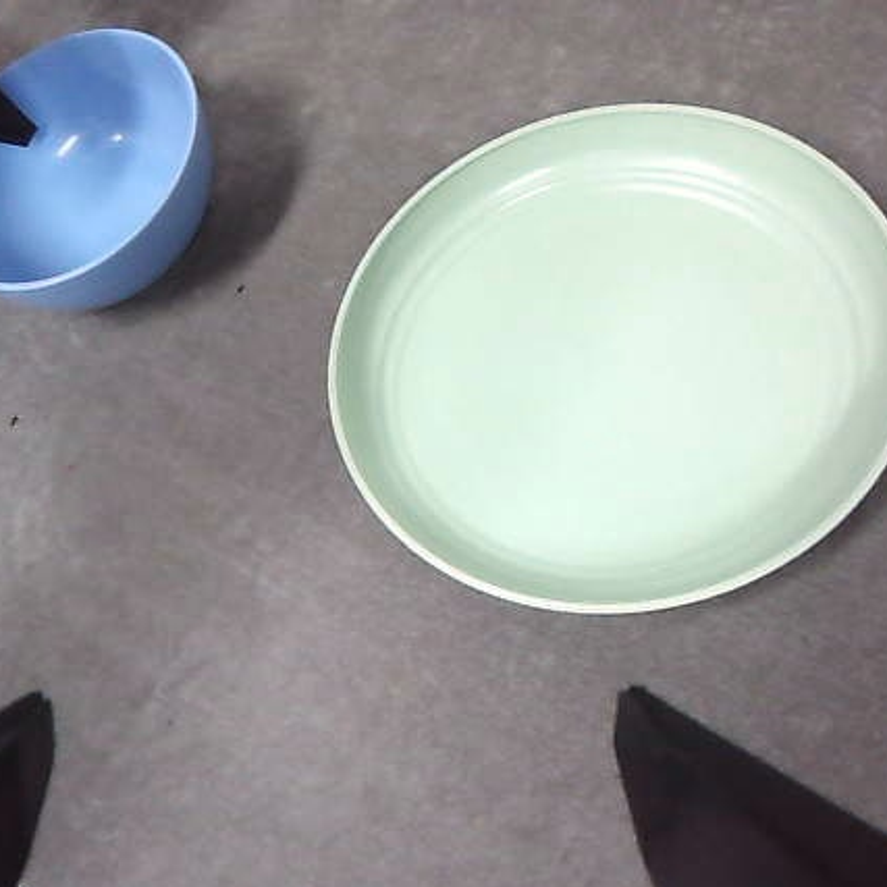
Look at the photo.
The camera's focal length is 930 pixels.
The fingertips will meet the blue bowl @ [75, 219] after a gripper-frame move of 126 mm to the left, 32 mm up and 372 mm forward.
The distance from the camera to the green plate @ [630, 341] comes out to 351 mm.
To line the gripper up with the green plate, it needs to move 110 mm to the right.
